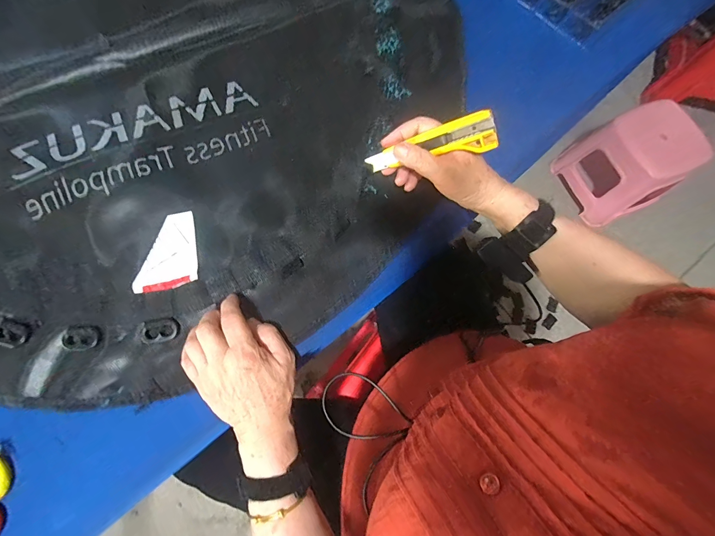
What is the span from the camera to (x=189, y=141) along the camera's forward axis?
445 mm

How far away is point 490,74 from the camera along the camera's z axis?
62.2cm

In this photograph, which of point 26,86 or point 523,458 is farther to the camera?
point 26,86

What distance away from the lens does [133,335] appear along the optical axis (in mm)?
382

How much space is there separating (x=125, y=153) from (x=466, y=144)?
1.388ft

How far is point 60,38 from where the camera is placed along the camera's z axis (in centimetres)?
50.0

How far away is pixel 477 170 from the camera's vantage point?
37.3cm

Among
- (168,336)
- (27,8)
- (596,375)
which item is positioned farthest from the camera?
(27,8)

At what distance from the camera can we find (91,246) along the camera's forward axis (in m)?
0.41

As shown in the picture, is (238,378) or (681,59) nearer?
(238,378)

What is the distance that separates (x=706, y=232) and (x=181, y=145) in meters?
1.69

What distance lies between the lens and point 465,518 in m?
0.21

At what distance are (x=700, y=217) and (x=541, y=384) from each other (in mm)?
1469

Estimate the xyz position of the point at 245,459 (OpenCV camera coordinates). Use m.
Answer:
(-0.115, 0.197, 0.340)

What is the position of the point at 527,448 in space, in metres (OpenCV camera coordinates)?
(0.112, 0.118, 0.218)

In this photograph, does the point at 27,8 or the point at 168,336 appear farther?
the point at 27,8

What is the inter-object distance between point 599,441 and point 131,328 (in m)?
0.45

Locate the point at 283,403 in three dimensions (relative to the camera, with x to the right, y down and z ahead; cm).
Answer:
(-7.8, 14.4, 35.1)

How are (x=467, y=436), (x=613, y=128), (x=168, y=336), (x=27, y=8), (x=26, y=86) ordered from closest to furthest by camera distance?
(x=467, y=436) → (x=168, y=336) → (x=26, y=86) → (x=27, y=8) → (x=613, y=128)

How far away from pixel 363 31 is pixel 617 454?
56.7cm

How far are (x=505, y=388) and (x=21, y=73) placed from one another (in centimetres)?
72.9

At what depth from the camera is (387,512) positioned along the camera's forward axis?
225 millimetres

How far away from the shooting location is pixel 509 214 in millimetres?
382
